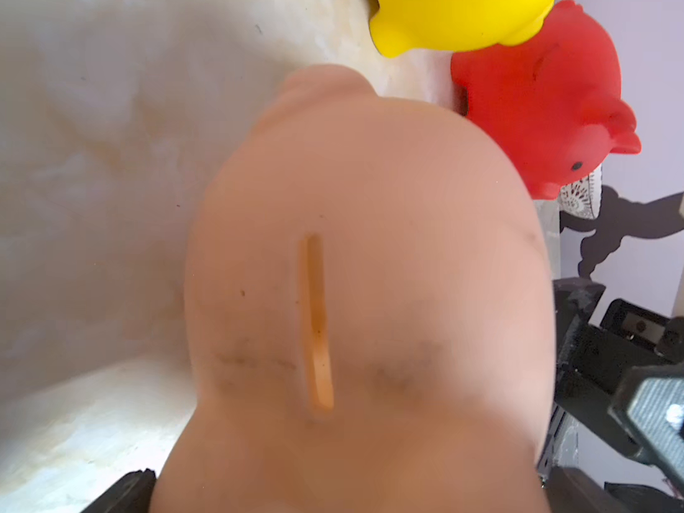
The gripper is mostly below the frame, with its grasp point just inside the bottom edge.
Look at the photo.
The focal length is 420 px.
Operator: What side-to-side motion aligns the claw with the red piggy bank, in centimeters? Just the number. Use signs: + is right.
Robot: 12.3
Operator: From where this photo was taken, how far away is the red piggy bank, in centimeters? Just the number.
Robot: 26.1
Operator: Does the robot need to move its hand up or down, as its camera sees things, to point at the red piggy bank?
Robot: up
